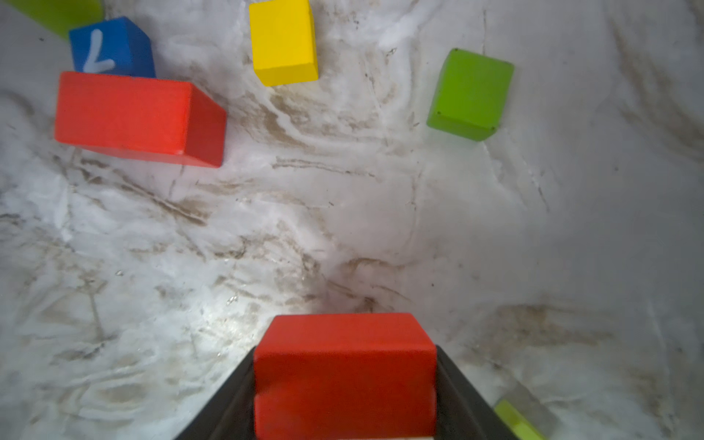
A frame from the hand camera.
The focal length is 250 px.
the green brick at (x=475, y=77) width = 1.2 in
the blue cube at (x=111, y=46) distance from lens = 4.7 in
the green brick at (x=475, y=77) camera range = 4.4 in
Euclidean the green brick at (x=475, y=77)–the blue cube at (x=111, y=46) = 6.9 in
